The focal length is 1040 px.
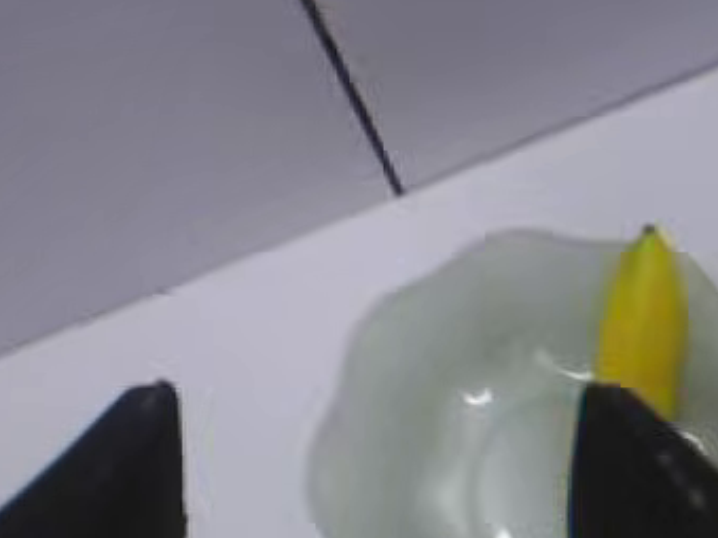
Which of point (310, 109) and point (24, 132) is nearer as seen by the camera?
point (24, 132)

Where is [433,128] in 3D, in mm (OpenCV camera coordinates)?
(36, -69, 506)

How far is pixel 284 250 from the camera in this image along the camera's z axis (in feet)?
1.75

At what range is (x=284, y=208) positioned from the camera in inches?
20.20

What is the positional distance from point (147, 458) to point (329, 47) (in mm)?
332

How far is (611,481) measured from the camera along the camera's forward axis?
0.10 metres

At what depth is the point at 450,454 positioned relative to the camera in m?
0.49

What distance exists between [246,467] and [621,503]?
416 millimetres

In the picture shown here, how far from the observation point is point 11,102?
1.258ft

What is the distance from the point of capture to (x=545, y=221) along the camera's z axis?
0.51 m

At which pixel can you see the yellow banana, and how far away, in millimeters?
(642, 329), 418 millimeters

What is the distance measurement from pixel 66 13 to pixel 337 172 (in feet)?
0.62

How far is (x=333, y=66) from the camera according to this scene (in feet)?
1.42

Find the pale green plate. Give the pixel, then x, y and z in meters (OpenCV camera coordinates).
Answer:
(403,494), at (0.020, 0.101, 0.480)

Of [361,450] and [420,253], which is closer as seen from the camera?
[361,450]

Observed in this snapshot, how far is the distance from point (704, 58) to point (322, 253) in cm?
21.4

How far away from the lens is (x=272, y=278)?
1.740 feet

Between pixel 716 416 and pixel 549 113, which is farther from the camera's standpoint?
pixel 549 113

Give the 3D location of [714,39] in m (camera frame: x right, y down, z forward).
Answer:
(0.175, -0.113, 0.509)
